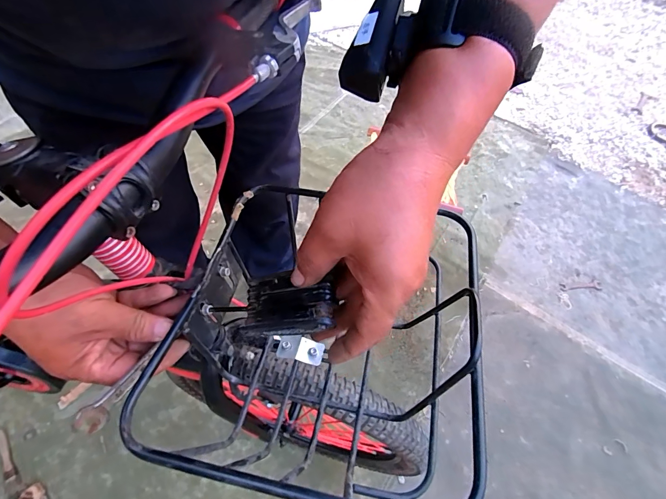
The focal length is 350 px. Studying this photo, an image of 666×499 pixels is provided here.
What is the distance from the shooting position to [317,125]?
144.8 cm

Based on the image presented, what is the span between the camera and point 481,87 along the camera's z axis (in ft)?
0.607

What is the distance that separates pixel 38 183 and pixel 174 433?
2.606 ft

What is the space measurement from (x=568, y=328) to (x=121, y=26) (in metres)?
1.231

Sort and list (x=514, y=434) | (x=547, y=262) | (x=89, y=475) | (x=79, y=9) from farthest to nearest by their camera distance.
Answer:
(x=547, y=262)
(x=514, y=434)
(x=89, y=475)
(x=79, y=9)

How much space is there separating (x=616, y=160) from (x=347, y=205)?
185.5cm

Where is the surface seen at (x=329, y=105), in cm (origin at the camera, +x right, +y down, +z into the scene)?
(-1.7, -63.2, 152.0)

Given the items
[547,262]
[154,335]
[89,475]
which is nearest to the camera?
[154,335]

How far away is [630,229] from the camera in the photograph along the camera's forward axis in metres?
1.270

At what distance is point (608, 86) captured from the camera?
2033 mm

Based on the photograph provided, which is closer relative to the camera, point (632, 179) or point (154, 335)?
point (154, 335)

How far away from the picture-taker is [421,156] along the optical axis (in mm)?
186

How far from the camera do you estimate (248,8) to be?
0.964 ft

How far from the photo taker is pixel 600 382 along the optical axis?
3.114ft

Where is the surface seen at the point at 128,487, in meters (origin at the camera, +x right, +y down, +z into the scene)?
(-0.452, 0.525, 0.762)

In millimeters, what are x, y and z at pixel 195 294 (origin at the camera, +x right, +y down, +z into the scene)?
(-117, 38, 294)

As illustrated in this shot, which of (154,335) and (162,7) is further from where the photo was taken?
(154,335)

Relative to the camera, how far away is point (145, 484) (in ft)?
2.520

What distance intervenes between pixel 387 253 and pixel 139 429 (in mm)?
904

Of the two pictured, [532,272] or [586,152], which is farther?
[586,152]

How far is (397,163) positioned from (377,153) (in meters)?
0.014

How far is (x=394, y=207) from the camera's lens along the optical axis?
0.612 ft

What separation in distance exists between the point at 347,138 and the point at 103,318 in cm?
128.7
